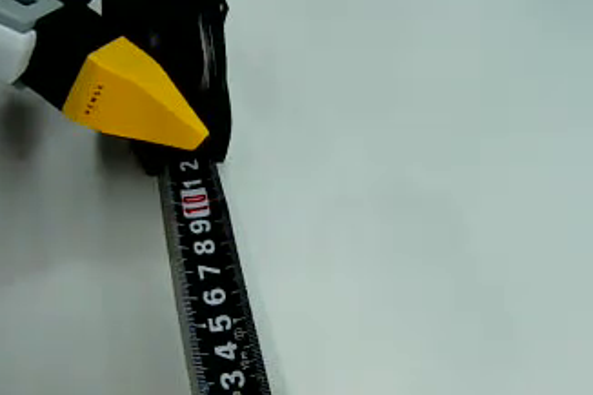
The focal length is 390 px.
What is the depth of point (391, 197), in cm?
16.9
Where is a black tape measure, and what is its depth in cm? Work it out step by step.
Location: (221, 341)
Edges: (183, 325), (250, 309)
Size in the image = √((250 - 183)² + (325 - 309)²) = 69 px
Real size ≈ 2.3 cm
Depth = focal length × real size / size in the image = 390 × 2.3 / 69 = 13.0 cm
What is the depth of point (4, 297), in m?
0.148
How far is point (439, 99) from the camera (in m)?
0.196
